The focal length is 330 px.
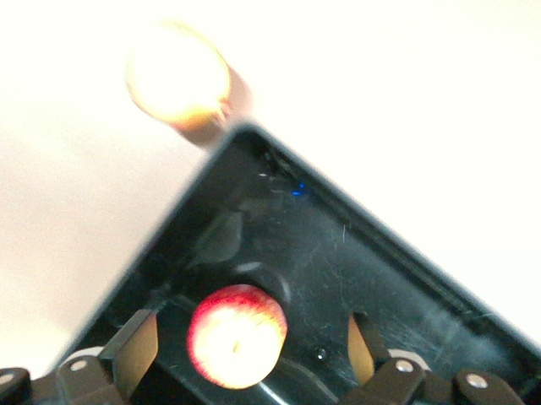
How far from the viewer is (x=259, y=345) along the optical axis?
0.226 m

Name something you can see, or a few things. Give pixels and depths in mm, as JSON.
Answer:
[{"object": "apple", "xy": [236, 335], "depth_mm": 227}]

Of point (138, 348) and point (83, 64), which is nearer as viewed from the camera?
point (138, 348)

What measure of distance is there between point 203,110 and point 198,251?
4.89 inches

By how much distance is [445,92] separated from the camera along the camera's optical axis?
26.4 cm

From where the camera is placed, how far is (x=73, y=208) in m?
0.312

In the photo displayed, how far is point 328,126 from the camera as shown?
0.909 ft

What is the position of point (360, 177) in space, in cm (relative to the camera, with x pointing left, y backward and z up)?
(-7.4, -27.7, 2.4)

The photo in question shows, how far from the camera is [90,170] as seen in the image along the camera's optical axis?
30.7 centimetres

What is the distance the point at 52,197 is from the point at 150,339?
24.2 centimetres

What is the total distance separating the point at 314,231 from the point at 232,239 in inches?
2.83

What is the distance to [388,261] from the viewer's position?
0.912ft

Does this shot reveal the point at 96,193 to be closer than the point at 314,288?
No

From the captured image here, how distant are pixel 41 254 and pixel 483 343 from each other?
1.358 feet

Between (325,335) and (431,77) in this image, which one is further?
(325,335)

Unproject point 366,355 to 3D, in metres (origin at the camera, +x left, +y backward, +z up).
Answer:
(-0.034, -0.120, -0.055)

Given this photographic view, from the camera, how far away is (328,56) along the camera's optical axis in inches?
10.73

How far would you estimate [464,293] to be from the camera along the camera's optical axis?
0.196m
